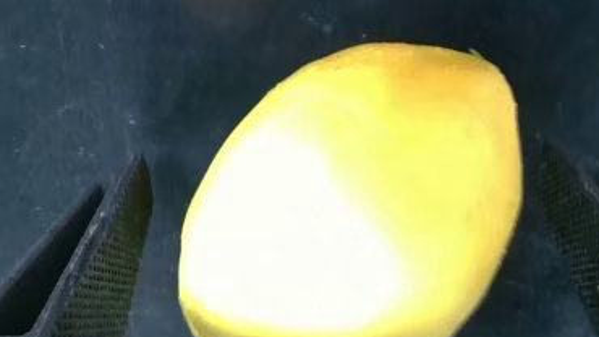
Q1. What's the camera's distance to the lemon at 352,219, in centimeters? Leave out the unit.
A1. 8.3

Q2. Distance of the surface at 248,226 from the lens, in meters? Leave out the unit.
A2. 0.087

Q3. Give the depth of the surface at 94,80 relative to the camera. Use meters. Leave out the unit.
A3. 0.132

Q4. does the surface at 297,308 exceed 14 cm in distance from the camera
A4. Nope.

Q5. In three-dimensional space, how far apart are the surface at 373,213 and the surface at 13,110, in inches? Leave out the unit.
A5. 4.0

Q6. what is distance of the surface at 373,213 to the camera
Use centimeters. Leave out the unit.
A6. 8.3

